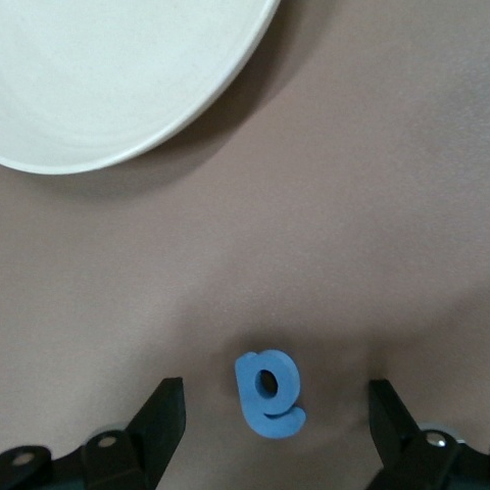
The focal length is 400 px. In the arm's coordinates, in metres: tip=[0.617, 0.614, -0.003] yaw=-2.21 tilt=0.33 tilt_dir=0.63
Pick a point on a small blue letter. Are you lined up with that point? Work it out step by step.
Small blue letter: at (272, 413)
Going straight down, the gripper lands at: (276, 390)
Gap right in the picture ≈ 0.003 m
Gap up in the picture ≈ -0.004 m
Picture right, in the arm's axes = (cos(yaw), sin(yaw)) = (cos(-2.21), sin(-2.21)) = (-0.597, -0.803)
Picture up, in the arm's axes = (-sin(yaw), cos(yaw)) = (0.803, -0.597)
Move = gap right · picture right + gap up · picture up = 0.003 · (-0.597, -0.803) + (-0.004) · (0.803, -0.597) = (-0.005, 0.000) m
Goal = tip + move = (0.617, 0.614) + (-0.005, 0.000) = (0.612, 0.614) m
Length of the move = √((-0.005)² + 0.000²) = 0.005 m
Lined up (within 0.02 m)? 0.005 < 0.02, so yes
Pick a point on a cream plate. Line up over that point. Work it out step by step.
Cream plate: at (86, 82)
Going straight down, the gripper lands at: (276, 390)
Gap right in the picture ≈ -0.084 m
Gap up in the picture ≈ 0.135 m
Picture right, in the arm's axes = (cos(yaw), sin(yaw)) = (cos(-2.21), sin(-2.21)) = (-0.597, -0.803)
Picture up, in the arm's axes = (-sin(yaw), cos(yaw)) = (0.803, -0.597)
Move = gap right · picture right + gap up · picture up = -0.084 · (-0.597, -0.803) + 0.135 · (0.803, -0.597) = (0.159, -0.013) m
Goal = tip + move = (0.617, 0.614) + (0.159, -0.013) = (0.776, 0.601) m
Length of the move = √(0.159² + (-0.013)²) = 0.160 m
Already lined up (within 0.02 m)? 0.160 ≥ 0.02, so no
